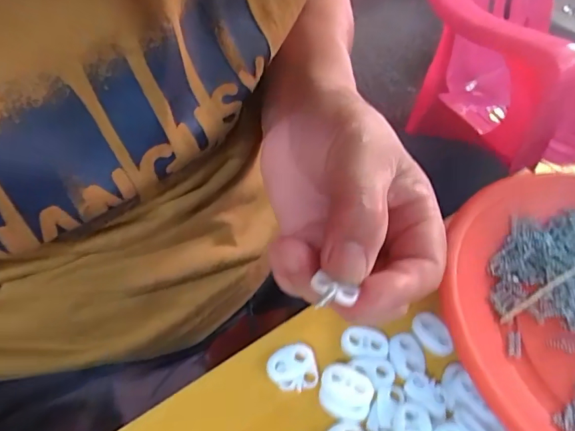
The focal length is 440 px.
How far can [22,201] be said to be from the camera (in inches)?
7.24

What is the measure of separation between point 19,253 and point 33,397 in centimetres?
9.2

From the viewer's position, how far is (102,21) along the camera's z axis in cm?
19.4

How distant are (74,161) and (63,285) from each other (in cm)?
7.5

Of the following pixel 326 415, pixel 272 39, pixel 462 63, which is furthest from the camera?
pixel 462 63

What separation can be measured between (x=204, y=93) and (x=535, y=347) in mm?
207

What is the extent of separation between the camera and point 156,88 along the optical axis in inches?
8.13

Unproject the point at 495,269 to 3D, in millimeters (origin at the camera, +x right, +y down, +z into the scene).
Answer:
(112, 29, 242)

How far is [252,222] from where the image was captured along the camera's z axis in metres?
0.304

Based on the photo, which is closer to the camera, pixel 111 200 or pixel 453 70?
pixel 111 200

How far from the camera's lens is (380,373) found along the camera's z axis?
19.9 centimetres

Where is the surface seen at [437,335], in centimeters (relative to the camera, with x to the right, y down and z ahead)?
(7.1, 5.7, 21.2)

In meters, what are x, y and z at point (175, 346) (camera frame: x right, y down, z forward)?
(-0.074, 0.087, 0.291)

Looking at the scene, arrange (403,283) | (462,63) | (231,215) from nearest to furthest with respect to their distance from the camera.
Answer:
1. (403,283)
2. (231,215)
3. (462,63)

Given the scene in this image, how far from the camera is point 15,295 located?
225 mm

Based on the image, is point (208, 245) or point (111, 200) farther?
point (208, 245)

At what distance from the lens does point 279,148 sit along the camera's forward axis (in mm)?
227

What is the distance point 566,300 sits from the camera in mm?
232

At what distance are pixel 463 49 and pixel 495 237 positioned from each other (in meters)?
0.692

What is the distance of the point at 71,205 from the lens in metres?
0.198

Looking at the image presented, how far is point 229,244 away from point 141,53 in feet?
0.423

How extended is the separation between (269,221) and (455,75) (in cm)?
66.7

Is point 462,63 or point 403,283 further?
point 462,63
